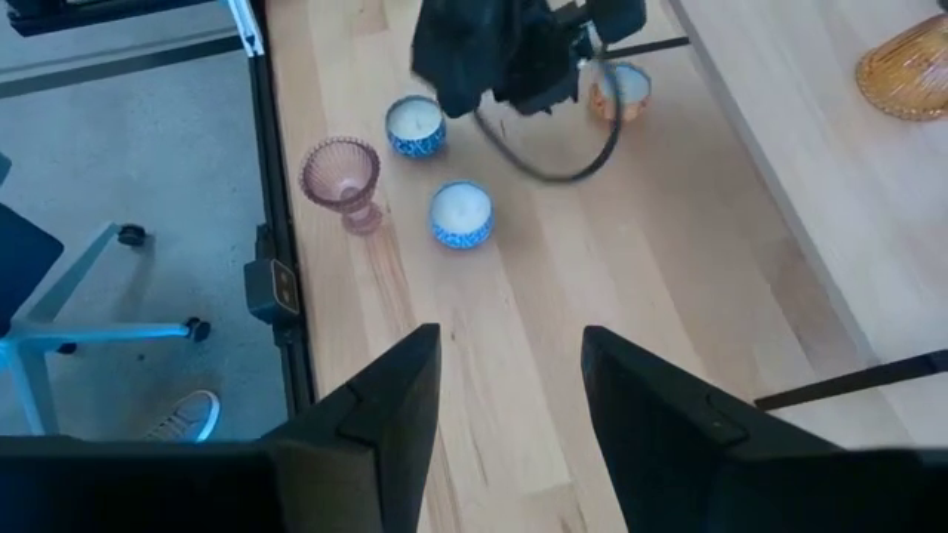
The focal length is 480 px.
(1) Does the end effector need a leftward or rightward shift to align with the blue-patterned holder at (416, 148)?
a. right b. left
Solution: b.
